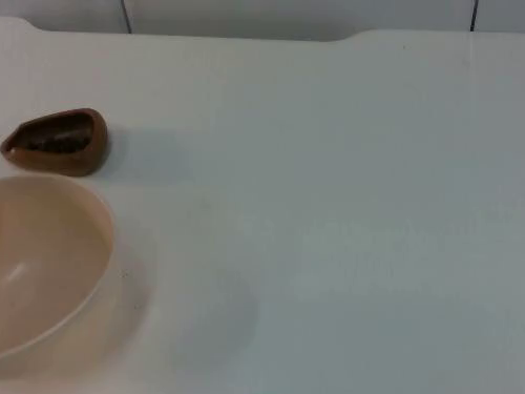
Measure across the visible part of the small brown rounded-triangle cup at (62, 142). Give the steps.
Real span ≈ 9.4 cm
Opposite edges: (3, 142), (106, 142)
Apparent span = 106 − 3 = 103 px
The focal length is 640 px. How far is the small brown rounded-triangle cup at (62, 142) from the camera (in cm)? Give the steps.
Distance from the camera = focal length × real span / apparent span = 640 × 9.4 / 103 = 58.4 cm
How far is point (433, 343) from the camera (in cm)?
45.4
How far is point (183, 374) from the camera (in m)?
0.444
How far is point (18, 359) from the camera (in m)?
0.404
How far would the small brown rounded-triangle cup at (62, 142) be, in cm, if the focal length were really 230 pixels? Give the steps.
Distance from the camera = focal length × real span / apparent span = 230 × 9.4 / 103 = 21.0 cm
